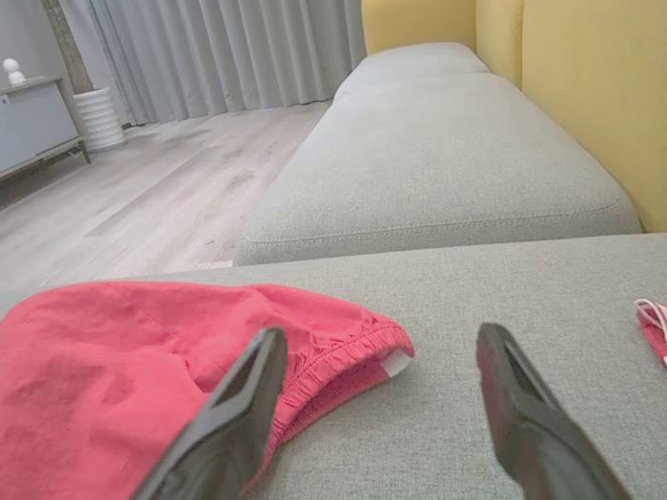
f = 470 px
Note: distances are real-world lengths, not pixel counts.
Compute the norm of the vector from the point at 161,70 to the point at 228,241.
280.3 centimetres.
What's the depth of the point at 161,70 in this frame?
382.6 centimetres.
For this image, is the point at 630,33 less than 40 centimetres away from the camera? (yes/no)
No.
